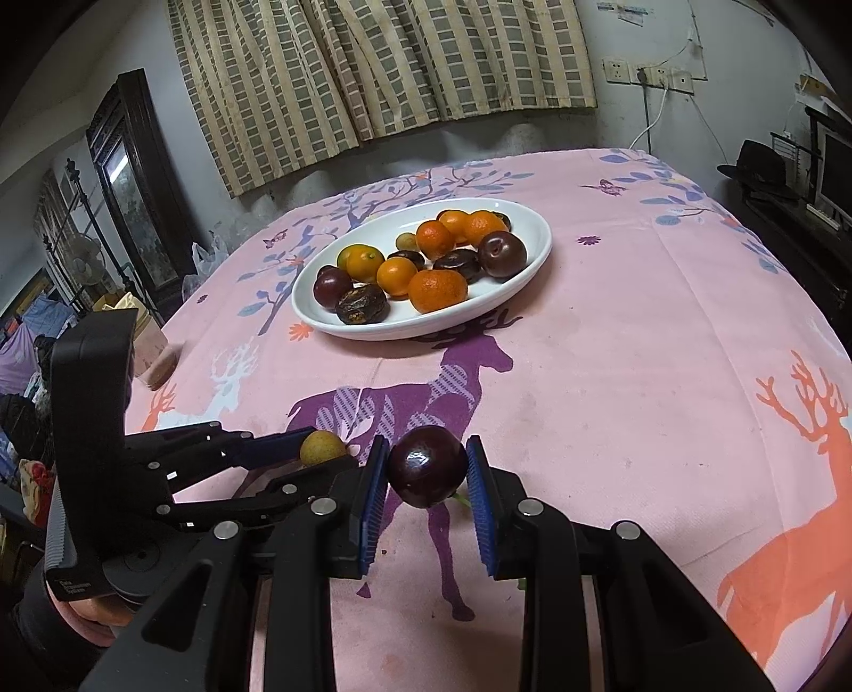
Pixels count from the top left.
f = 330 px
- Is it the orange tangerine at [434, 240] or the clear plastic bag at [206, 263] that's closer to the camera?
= orange tangerine
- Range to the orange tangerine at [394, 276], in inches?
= 10.6
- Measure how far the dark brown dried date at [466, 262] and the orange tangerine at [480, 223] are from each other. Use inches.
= 1.9
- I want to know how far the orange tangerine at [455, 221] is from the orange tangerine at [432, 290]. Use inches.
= 5.1
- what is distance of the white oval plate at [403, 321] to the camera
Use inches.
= 8.3
